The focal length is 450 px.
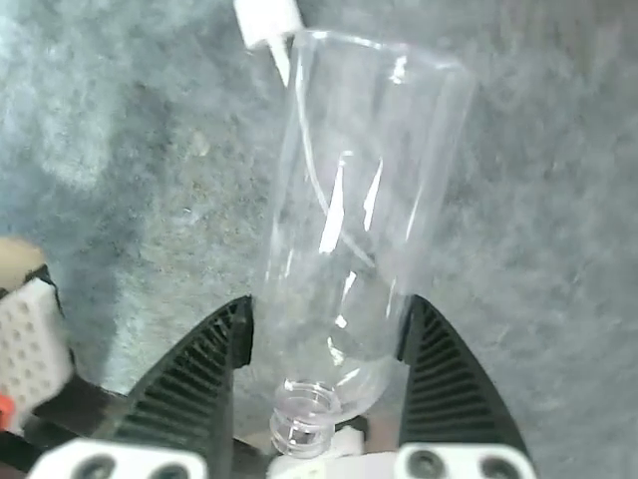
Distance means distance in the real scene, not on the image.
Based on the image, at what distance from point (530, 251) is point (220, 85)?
16.6 centimetres

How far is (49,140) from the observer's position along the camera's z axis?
20.9 centimetres

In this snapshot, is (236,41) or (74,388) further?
(74,388)

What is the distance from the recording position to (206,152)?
0.686ft

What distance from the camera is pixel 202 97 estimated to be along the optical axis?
0.203m

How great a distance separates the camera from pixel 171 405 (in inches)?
3.58

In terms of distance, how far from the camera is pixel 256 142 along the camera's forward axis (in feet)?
0.682

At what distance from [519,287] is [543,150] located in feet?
0.224

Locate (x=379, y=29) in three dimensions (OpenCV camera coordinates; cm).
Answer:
(2.2, -9.2, 19.7)

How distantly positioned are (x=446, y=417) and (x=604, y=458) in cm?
24.2

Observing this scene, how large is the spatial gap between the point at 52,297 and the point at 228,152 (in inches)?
4.94

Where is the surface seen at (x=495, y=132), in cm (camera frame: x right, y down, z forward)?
(7.5, -4.9, 20.3)

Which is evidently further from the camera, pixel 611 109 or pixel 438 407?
pixel 611 109

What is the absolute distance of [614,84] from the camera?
0.197m

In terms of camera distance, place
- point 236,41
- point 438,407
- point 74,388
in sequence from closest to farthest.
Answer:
point 438,407 → point 236,41 → point 74,388

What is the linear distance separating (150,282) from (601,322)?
233 millimetres

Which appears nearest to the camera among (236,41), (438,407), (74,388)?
(438,407)

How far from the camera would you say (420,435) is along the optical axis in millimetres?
88

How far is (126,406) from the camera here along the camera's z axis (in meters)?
0.088

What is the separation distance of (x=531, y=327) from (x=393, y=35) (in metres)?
0.160

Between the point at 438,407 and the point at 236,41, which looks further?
the point at 236,41

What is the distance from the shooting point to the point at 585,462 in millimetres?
266

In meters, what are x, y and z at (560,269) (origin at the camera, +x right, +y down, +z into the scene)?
(0.114, 0.015, 0.222)
